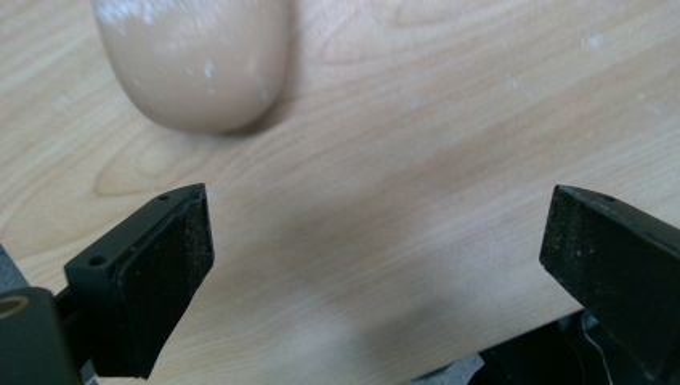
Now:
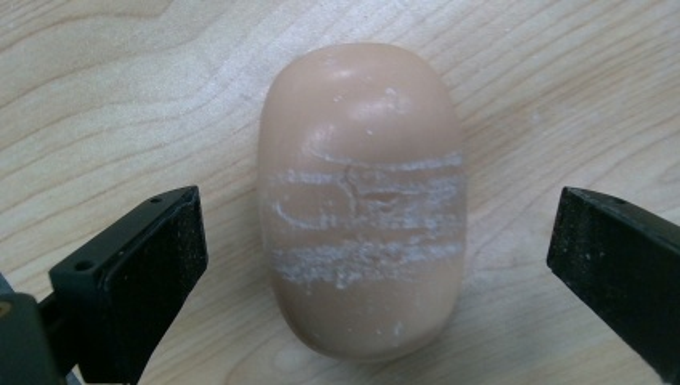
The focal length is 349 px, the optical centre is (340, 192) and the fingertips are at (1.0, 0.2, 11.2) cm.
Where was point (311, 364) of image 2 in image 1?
[176, 168]
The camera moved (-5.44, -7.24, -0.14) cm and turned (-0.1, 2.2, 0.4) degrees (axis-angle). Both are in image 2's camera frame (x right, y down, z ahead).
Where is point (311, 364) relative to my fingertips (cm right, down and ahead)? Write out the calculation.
Match in image 1: (176, 168)
Lens distortion: small
Corrected for the turn = (176, 168) rotated by (0.1, -2.2, -0.4) degrees = (159, 168)
Parallax in y = 168 - 364 = -196 px
Pixels from centre = 168 - 192 = -24 px
Depth = (focal length * move down - pixels from centre * move ahead) / parallax = (349 * (-7.24) - (-24) * (-0.14)) / (-196) = (-2526.76 - 3.36) / (-196) = -2530.12 / (-196) = 12.9 cm
Right of the camera = (x - centre x) * depth / focal length = (311 - 340) * 12.9 / 349 = -1.1 cm
Down from the camera = (y - centre y) * depth / focal length = (364 - 192) * 12.9 / 349 = 6.4 cm
Offset = (right, down, depth) - fingertips = (-1.1, 6.4, 12.9) - (1.0, 0.2, 11.2) = (-2.1, 6.2, 1.7) cm
Would closing now pinch that exact spot? no
